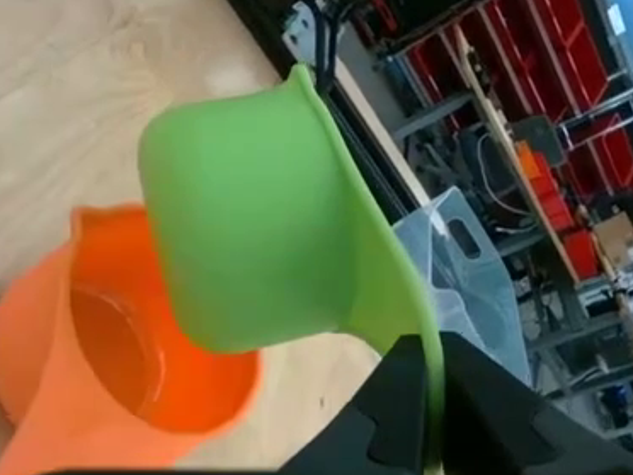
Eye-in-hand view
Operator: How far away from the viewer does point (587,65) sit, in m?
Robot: approx. 3.75 meters
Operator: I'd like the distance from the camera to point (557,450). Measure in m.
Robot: approx. 0.06 meters
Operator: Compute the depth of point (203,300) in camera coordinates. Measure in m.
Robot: approx. 0.12 meters
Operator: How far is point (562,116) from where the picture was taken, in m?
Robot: approx. 3.86 meters
